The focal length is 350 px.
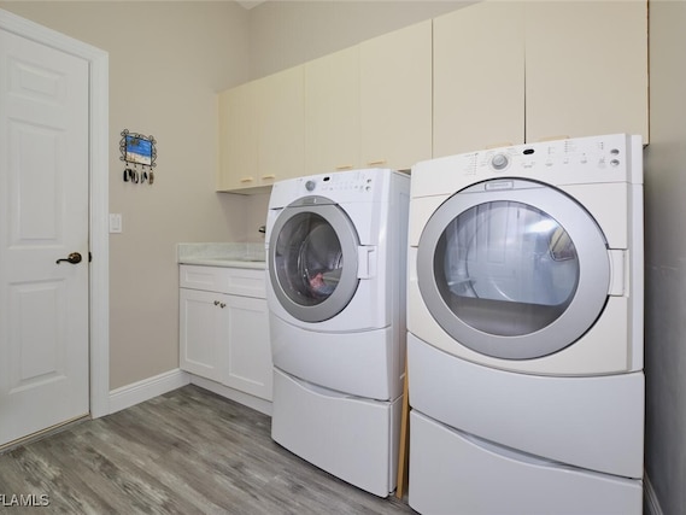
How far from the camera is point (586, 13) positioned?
137 cm

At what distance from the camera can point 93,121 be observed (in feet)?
6.48

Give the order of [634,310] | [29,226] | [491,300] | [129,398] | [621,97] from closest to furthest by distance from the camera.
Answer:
[634,310] < [491,300] < [621,97] < [29,226] < [129,398]

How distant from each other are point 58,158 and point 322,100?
4.70 feet

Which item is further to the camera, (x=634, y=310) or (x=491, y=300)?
(x=491, y=300)

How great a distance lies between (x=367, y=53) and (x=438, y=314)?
1.52 metres

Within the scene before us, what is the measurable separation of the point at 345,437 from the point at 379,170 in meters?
1.06

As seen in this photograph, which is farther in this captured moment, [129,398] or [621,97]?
[129,398]

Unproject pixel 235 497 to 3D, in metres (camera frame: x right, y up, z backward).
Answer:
(-0.42, -0.94, -1.38)

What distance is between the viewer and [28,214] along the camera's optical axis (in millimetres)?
1762

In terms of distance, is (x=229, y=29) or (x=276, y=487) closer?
(x=276, y=487)

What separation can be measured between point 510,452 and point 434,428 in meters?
0.24

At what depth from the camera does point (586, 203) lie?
3.02 ft

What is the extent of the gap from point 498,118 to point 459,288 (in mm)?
884

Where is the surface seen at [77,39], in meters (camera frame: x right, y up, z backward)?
(-1.41, 1.16, -1.91)

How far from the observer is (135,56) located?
2.15 meters

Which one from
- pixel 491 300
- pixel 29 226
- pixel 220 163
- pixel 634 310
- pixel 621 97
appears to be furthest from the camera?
pixel 220 163

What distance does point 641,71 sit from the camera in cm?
129

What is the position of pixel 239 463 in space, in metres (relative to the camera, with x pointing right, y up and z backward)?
(-0.46, -0.93, -1.59)

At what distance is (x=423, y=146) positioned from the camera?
5.70 feet

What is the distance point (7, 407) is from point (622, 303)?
2541mm

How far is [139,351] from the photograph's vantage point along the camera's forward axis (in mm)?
2203

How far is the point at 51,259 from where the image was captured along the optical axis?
72.6 inches
